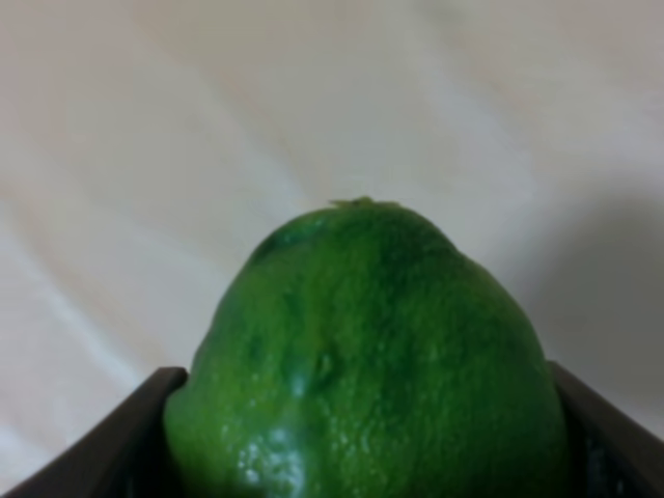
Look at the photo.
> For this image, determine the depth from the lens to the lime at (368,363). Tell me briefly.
Depth: 0.080 m.
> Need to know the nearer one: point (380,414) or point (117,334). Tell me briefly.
point (380,414)
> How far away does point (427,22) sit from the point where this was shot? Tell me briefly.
0.211 m or so.
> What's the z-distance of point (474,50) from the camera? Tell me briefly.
0.212 m.
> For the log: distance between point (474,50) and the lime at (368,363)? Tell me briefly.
About 0.160 m, straight-line.
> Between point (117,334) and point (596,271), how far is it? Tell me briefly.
The distance is about 0.185 m.
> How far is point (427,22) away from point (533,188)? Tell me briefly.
Estimated: 0.067 m.
